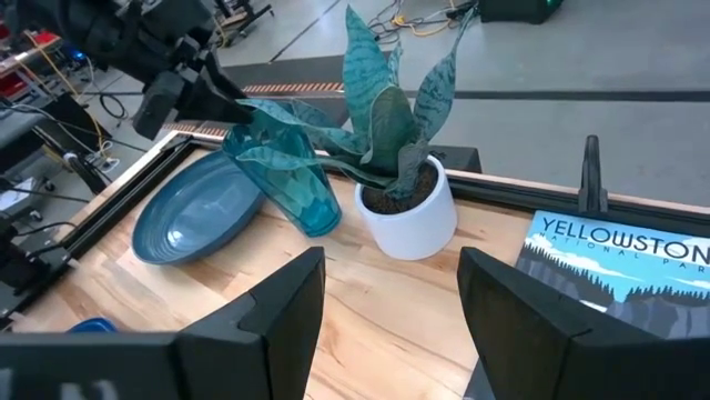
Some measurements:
<question>The spot occupied by the potted plant at pixel 388,170 is where the book at pixel 632,270 needs to end up; what move in the camera's left/right, up/down and forward/back directions gets it there? I need it in meters.</question>
<answer>left: 0.208 / up: 0.087 / forward: 0.016</answer>
<question>Moving the white plant pot at pixel 413,233 horizontally to reach the book at pixel 632,270: right or left?</question>
<answer>right</answer>
<question>If the white plant pot at pixel 413,233 were slid to the potted plant at pixel 388,170, which way would it move in the image, down or up?</question>
<answer>up</answer>
<question>If the gripper travels 0.57 metres the way it's pointing, do its fingertips stop short of the point level with the white plant pot at pixel 413,233?</question>
<answer>No</answer>
